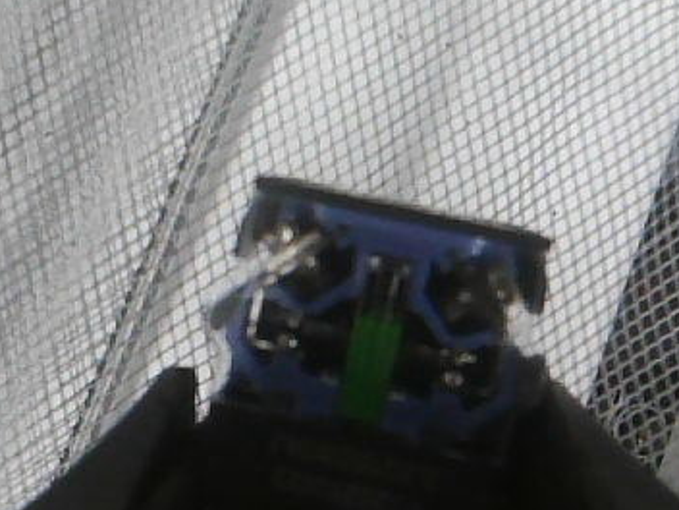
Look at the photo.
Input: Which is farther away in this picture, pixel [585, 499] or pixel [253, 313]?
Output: Pixel [253, 313].
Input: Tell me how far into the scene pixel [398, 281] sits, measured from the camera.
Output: 10.9 cm.
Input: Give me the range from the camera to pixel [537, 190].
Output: 28.7 cm.
